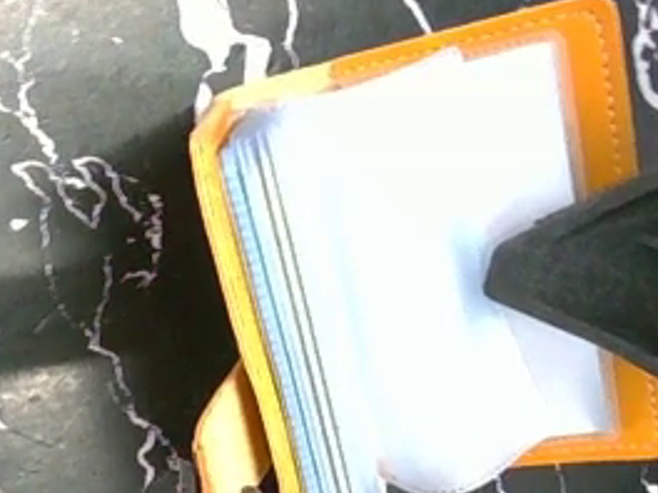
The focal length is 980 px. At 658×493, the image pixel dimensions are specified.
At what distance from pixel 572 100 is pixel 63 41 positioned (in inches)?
4.23

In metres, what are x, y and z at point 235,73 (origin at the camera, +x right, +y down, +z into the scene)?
(-0.021, -0.038, 0.225)

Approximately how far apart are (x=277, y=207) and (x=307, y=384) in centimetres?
3.1

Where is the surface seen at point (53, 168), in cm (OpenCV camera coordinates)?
(-5.8, -1.6, 20.5)

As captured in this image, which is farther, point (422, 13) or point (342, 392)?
point (422, 13)

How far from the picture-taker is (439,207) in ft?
0.68

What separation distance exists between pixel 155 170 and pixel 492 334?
8.2 cm

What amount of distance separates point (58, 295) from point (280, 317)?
0.215 ft

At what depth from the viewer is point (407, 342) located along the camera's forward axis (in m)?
0.20

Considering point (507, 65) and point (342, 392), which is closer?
point (342, 392)

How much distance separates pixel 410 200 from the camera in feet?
0.66

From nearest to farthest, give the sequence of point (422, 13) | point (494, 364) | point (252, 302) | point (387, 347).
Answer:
point (252, 302)
point (387, 347)
point (494, 364)
point (422, 13)

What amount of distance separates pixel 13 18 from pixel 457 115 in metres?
0.09

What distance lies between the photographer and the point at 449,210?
0.21m

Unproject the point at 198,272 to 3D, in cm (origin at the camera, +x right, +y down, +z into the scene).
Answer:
(-3.0, 0.6, 22.4)

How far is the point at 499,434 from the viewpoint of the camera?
22.0 centimetres

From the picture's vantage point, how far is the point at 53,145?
20.5 centimetres

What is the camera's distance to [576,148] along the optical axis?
0.729ft

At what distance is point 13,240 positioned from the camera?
20.2 cm

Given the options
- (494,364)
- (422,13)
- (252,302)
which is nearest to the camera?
(252,302)

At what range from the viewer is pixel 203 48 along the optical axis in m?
0.22

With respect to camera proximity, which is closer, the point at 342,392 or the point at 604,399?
the point at 342,392

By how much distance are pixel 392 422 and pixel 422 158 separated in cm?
5.3
